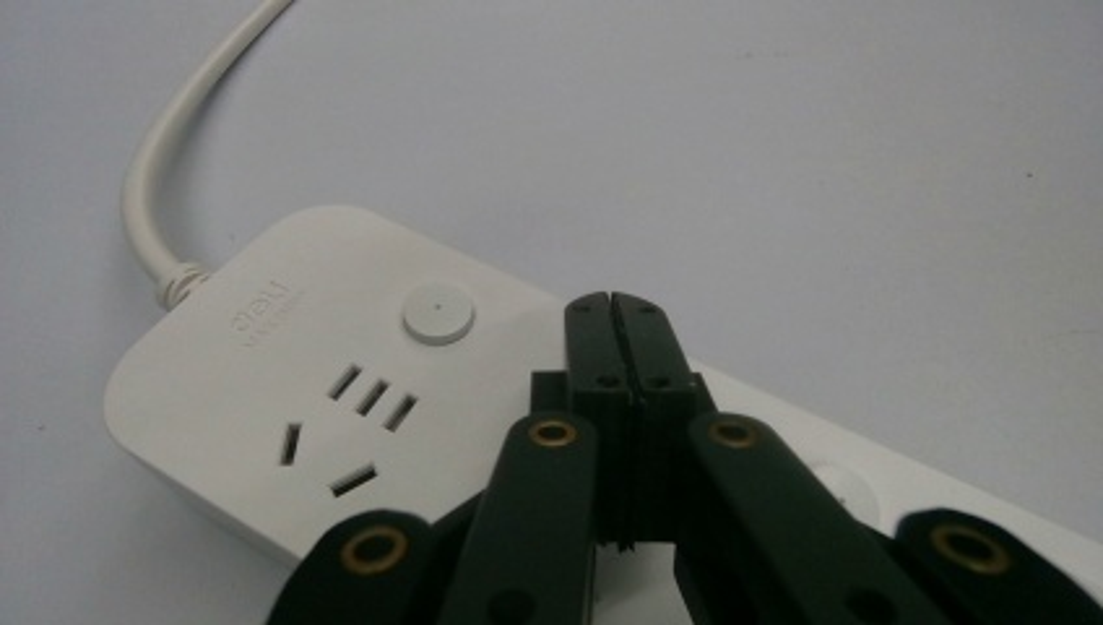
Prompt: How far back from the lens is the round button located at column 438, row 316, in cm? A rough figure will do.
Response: The depth is 11 cm.

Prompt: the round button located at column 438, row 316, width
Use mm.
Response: Just about 14 mm.

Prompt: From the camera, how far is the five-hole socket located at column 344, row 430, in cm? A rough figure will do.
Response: I'd estimate 10 cm.

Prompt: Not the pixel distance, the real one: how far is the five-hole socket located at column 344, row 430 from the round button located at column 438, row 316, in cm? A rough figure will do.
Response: Approximately 3 cm.

